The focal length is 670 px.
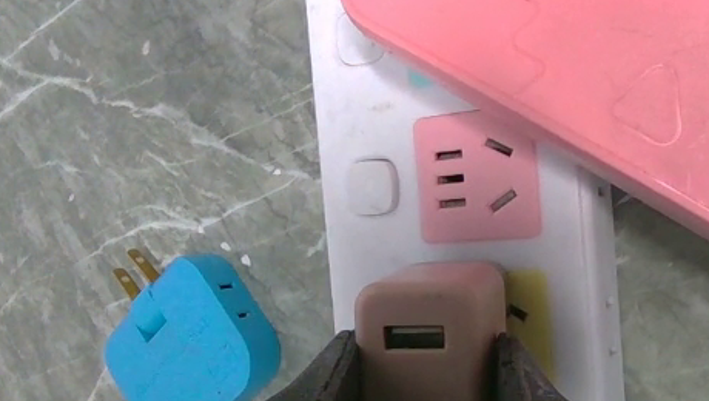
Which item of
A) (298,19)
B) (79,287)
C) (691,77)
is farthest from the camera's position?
(79,287)

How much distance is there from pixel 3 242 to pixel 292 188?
167mm

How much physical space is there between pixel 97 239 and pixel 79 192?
0.88 inches

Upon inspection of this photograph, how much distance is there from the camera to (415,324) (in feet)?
0.416

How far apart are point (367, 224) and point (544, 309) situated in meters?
0.055

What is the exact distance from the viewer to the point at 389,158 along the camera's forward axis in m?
0.185

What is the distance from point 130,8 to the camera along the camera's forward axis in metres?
0.284

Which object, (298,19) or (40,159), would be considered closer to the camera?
(298,19)

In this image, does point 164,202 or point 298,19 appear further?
point 164,202

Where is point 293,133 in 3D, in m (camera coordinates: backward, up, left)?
(-0.242, 0.023, 0.020)

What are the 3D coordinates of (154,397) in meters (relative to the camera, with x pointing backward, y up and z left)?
(-0.260, -0.074, 0.073)

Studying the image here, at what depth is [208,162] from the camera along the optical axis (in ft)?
0.866

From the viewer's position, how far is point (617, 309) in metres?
0.174

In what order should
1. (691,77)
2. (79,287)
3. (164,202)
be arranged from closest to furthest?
1. (691,77)
2. (164,202)
3. (79,287)

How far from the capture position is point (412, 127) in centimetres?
18.0

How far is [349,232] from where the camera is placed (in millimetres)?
193

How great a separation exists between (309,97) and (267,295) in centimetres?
7.3

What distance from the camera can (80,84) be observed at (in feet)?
0.990

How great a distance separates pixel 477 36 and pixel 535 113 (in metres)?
0.020

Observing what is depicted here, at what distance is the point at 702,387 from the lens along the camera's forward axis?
0.167 m

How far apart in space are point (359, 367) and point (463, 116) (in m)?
0.076

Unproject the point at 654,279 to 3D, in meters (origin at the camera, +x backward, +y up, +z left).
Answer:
(-0.174, -0.022, -0.083)

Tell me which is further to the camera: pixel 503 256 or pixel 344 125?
pixel 344 125
